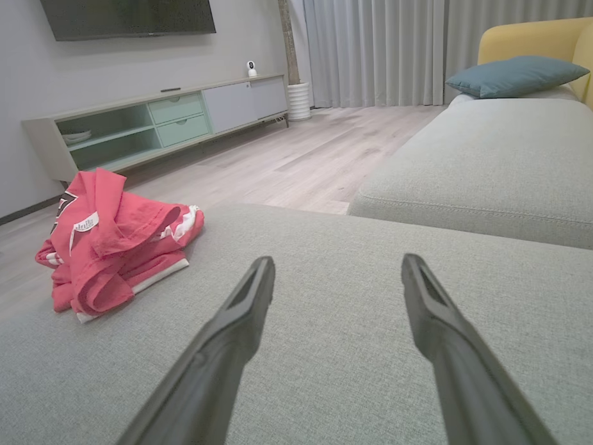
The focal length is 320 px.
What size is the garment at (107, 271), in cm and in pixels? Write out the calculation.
True size ≈ 16.5 cm
Opposite edges: (87, 321), (138, 196)
Size in the image = √((138 − 87)² + (321 − 196)²) = 135 px
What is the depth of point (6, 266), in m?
1.298
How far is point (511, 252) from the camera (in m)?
0.367
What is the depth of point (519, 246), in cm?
38.3
